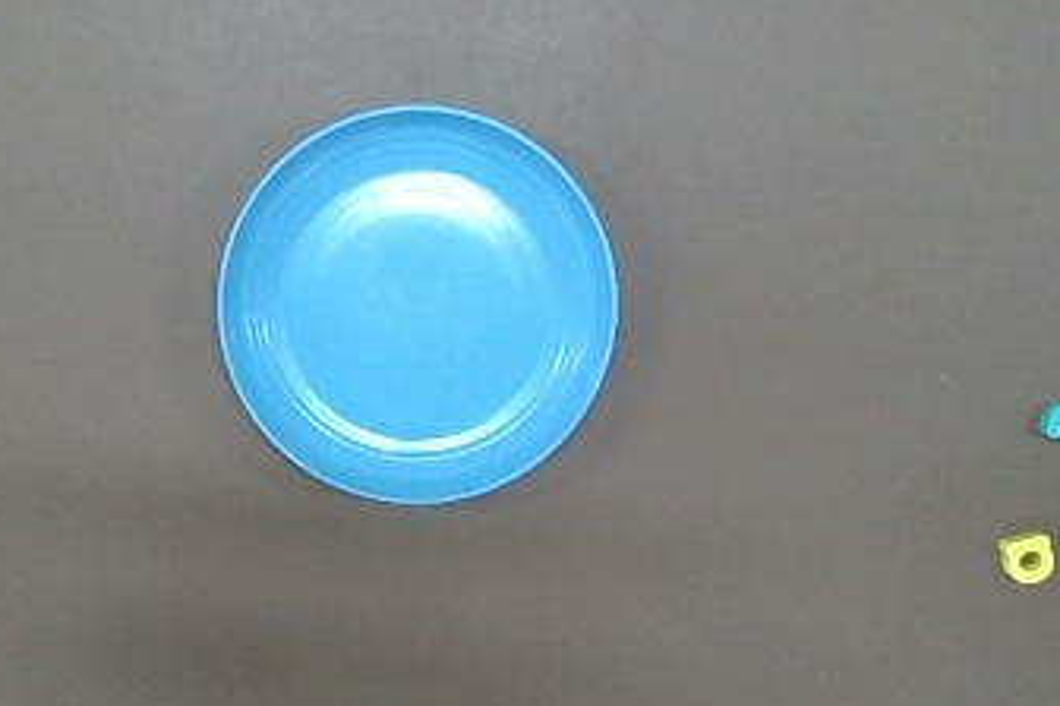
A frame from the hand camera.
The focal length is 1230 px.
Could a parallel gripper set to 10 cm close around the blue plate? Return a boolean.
False

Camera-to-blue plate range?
61.9 cm

